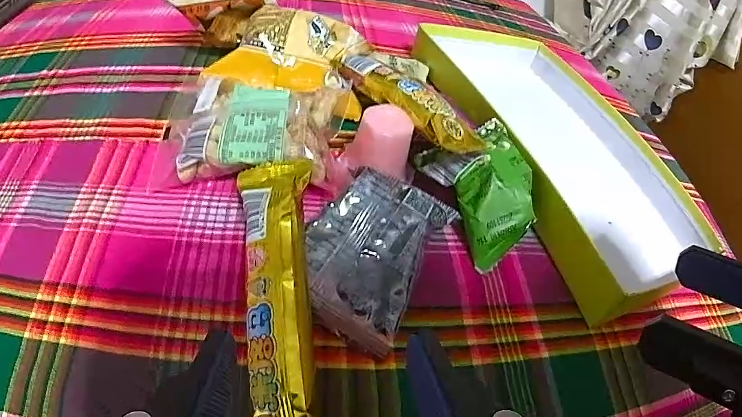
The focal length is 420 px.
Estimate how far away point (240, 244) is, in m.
0.20
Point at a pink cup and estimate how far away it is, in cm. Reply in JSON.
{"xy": [383, 142], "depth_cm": 21.1}
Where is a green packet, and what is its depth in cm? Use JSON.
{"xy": [497, 203], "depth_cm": 20.3}
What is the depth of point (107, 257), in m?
0.19
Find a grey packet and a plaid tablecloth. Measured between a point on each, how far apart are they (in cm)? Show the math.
Grey packet: pixel (367, 260), depth ≈ 18.7 cm
Plaid tablecloth: pixel (12, 253), depth ≈ 18.1 cm
Offset in the image plane ≈ 18.3 cm
Depth offset = 18.7 - 18.1 = 0.6 cm
Total distance = √(offset in the image plane² + depth offset²) = √(18.3² + 0.6²) = 18.3 cm
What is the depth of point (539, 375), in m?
0.17
